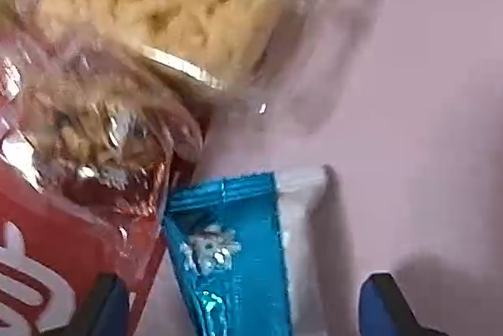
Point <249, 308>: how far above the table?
0.8 inches
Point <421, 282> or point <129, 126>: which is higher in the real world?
point <129, 126>
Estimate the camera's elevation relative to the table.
5.7 inches
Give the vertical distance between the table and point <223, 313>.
0.8 inches
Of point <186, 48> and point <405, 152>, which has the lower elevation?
point <405, 152>
